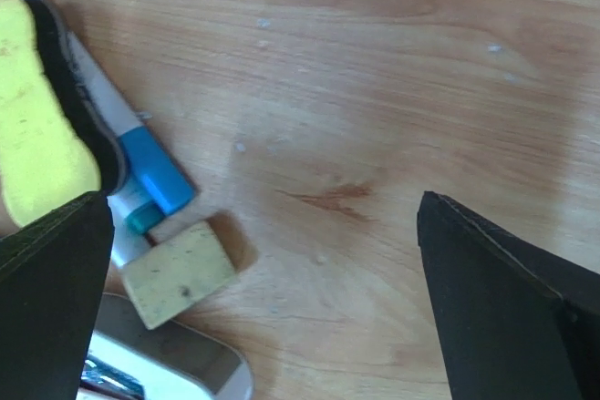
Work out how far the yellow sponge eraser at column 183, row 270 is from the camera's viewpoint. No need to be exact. 18 cm
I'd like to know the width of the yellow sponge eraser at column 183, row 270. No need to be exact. 2 cm
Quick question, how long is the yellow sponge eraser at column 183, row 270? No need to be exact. 3 cm
